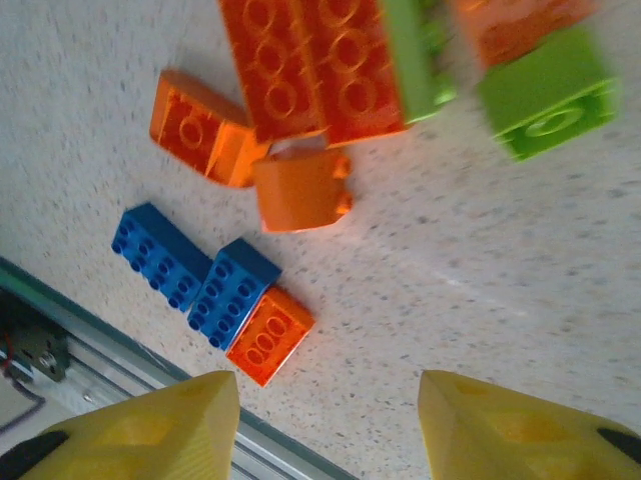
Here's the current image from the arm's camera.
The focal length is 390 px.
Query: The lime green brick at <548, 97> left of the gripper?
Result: no
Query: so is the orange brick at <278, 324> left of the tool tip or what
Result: yes
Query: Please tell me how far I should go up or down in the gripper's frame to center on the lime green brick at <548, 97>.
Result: up by 6.1 cm
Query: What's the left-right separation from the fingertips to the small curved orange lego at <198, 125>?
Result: left by 5.8 cm
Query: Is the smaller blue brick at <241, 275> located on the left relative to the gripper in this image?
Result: yes
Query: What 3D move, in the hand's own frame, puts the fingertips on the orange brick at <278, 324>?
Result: left by 2.6 cm, down by 6.8 cm, forward by 11.2 cm
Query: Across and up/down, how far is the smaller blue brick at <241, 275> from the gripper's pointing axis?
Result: left by 4.4 cm, down by 3.4 cm
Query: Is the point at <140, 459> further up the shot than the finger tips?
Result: no
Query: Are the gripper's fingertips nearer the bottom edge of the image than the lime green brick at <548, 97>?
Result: yes
